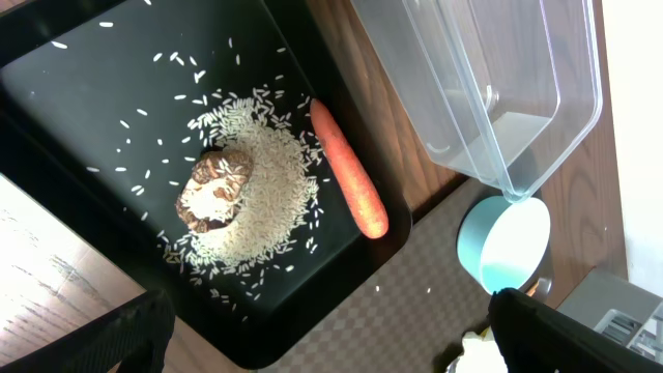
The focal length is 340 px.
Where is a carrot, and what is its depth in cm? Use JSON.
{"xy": [359, 193], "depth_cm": 28.7}
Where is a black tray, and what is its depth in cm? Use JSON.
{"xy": [79, 87], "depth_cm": 19.8}
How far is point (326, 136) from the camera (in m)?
0.268
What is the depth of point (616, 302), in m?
0.554
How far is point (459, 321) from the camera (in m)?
0.449
